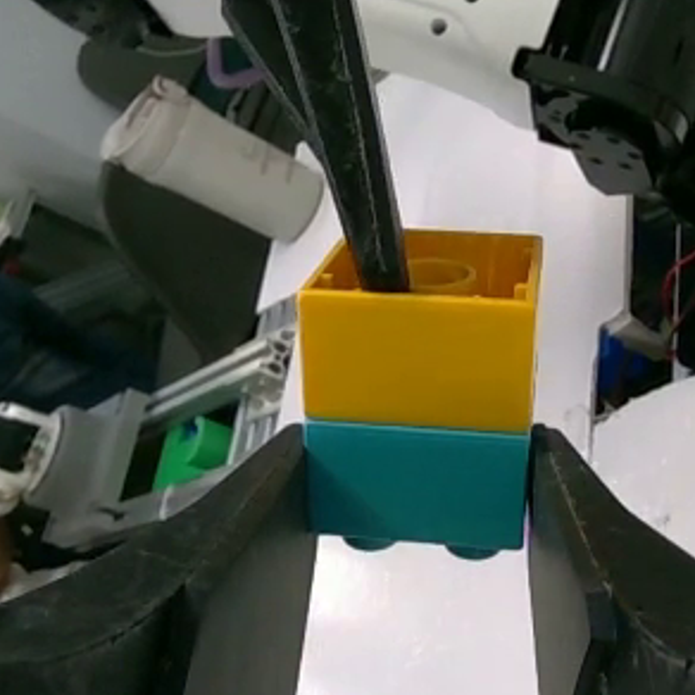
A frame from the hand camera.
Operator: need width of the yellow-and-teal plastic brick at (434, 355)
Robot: Approximately 3.1cm.
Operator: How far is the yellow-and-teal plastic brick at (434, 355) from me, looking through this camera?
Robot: Approximately 12.3cm.
